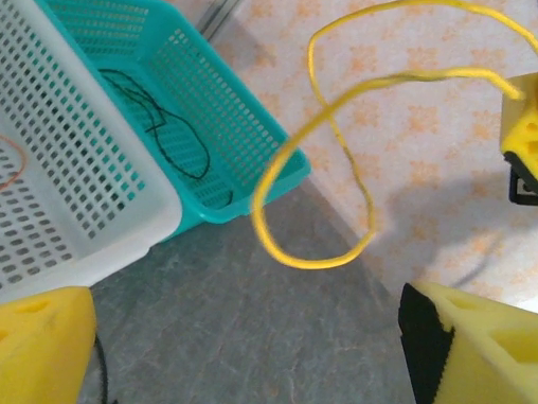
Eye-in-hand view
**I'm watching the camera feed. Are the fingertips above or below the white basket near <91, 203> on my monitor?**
below

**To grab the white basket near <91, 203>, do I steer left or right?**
left

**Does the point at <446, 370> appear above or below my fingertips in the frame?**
below

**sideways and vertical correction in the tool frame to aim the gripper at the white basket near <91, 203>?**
left by 14.0 centimetres, then down by 13.4 centimetres

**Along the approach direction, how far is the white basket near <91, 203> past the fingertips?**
about 24.6 centimetres

